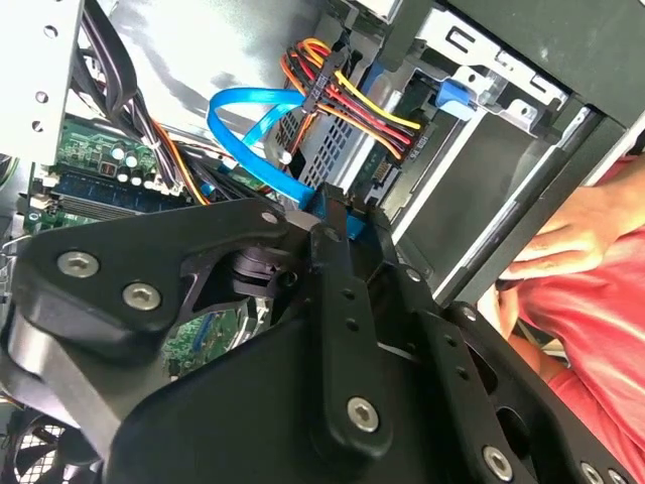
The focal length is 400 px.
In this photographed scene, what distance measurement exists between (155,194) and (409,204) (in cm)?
19.4

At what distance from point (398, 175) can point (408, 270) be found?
3.07 inches

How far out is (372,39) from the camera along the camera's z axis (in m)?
0.205

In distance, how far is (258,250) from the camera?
0.104m

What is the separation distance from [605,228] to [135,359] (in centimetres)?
48.9

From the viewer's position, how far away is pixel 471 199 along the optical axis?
23.5 cm

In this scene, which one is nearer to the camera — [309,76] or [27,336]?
[27,336]

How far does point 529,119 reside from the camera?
0.185 meters

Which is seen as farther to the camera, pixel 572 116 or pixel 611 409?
pixel 611 409

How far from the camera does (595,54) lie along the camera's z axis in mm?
156

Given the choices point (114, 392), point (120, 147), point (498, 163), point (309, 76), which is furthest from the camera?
point (120, 147)

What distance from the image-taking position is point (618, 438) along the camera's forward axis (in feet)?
1.981

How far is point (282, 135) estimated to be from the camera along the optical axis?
0.878 feet

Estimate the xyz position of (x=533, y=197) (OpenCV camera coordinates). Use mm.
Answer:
(106, -21, 198)

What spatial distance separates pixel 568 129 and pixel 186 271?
0.183 m

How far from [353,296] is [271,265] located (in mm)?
28

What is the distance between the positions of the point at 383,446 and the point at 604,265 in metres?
0.722

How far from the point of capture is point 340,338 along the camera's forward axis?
0.076 metres

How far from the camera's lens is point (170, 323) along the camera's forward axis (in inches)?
2.65

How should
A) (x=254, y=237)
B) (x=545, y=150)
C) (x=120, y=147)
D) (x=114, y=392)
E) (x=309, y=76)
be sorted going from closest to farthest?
(x=114, y=392)
(x=254, y=237)
(x=309, y=76)
(x=545, y=150)
(x=120, y=147)

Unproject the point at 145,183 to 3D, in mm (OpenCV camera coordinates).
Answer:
(-127, -41, 288)

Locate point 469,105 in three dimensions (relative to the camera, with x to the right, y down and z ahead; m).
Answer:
(0.067, -0.060, 0.178)

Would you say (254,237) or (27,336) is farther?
(254,237)
